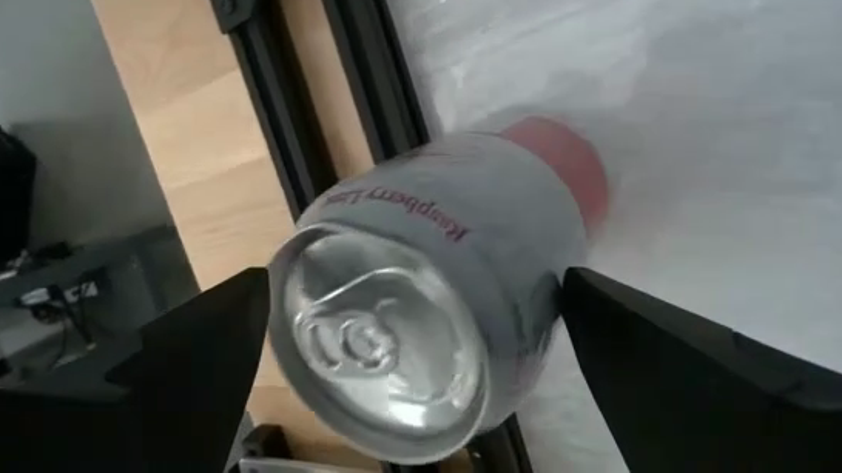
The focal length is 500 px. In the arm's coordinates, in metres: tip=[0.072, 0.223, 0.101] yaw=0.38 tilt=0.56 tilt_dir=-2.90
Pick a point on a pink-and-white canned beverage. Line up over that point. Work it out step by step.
Pink-and-white canned beverage: pixel (423, 259)
Where the gripper would land: (414, 287)
Offset right in the image ~ 0.010 m
Offset up in the image ~ 0.013 m
Image right, in the arm's axes = (cos(yaw), sin(yaw)) = (cos(0.38), sin(0.38)) = (0.929, 0.371)
Image up, in the arm's axes = (-sin(yaw), cos(yaw)) = (-0.371, 0.929)
Move = offset right * image right + offset up * image up = 0.010 * (0.929, 0.371) + 0.013 * (-0.371, 0.929) = (0.004, 0.016) m
Target = tip + move = (0.072, 0.223) + (0.004, 0.016) = (0.076, 0.239) m
Distance to move = sqrt(0.004**2 + 0.016**2) = 0.016 m
Lined up to begin with (within 0.02 m)? 0.016 < 0.02, so yes
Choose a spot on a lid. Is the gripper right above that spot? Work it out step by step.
Lid: pixel (375, 336)
Where the gripper would land: (414, 287)
Offset right in the image ~ 0.001 m
Offset up in the image ~ -0.004 m
Image right, in the arm's axes = (cos(yaw), sin(yaw)) = (cos(0.38), sin(0.38)) = (0.929, 0.371)
Image up, in the arm's axes = (-sin(yaw), cos(yaw)) = (-0.371, 0.929)
Move = offset right * image right + offset up * image up = 0.001 * (0.929, 0.371) + (-0.004) * (-0.371, 0.929) = (0.002, -0.003) m
Target = tip + move = (0.072, 0.223) + (0.002, -0.003) = (0.074, 0.220) m
Distance to move = sqrt(0.002**2 + (-0.003)**2) = 0.004 m
Lined up (within 0.02 m)? 0.004 < 0.02, so yes
